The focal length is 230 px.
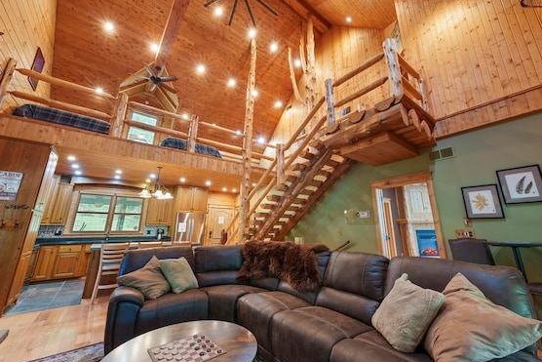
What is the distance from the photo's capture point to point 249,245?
12.0ft

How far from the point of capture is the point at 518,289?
1396 millimetres

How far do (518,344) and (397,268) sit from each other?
99 centimetres

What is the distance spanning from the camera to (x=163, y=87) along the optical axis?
250 inches

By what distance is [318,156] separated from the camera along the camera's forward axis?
161 inches

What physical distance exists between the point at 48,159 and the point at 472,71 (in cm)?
677

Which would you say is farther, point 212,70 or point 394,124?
point 212,70

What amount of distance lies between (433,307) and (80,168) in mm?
7293

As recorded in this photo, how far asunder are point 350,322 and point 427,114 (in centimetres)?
295

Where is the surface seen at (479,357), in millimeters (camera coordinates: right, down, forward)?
(985, 831, 1056)

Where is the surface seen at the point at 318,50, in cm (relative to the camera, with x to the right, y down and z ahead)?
(162, -443, 755)

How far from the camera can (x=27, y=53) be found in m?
4.32

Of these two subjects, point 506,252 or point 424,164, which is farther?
point 424,164

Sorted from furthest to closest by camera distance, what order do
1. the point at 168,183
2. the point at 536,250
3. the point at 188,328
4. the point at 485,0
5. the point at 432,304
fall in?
the point at 168,183
the point at 485,0
the point at 536,250
the point at 188,328
the point at 432,304

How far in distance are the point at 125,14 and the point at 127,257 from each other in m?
6.43

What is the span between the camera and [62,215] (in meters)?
6.19

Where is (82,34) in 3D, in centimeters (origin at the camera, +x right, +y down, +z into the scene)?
(-480, -375, 600)

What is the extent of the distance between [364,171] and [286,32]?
18.9 ft

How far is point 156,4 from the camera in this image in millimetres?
6086

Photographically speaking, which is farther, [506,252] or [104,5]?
[104,5]

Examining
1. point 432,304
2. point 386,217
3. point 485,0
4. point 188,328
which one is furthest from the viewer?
point 386,217

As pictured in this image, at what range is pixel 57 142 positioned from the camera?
3.99 m

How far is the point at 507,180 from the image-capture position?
2849mm
